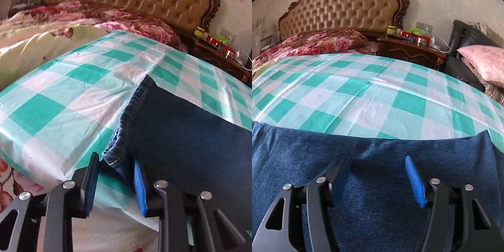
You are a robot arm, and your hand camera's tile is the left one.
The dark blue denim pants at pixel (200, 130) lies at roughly 18.5 centimetres from the camera.
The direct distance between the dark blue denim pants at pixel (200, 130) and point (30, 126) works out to 21.1 centimetres.
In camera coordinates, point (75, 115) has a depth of 16.3 centimetres.
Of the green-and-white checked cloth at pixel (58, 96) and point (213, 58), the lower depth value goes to the green-and-white checked cloth at pixel (58, 96).
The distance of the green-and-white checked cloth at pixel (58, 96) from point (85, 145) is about 8.6 centimetres.
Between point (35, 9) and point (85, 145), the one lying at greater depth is point (35, 9).
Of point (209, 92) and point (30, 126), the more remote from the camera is point (209, 92).
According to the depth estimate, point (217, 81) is 37.4 centimetres from the camera.
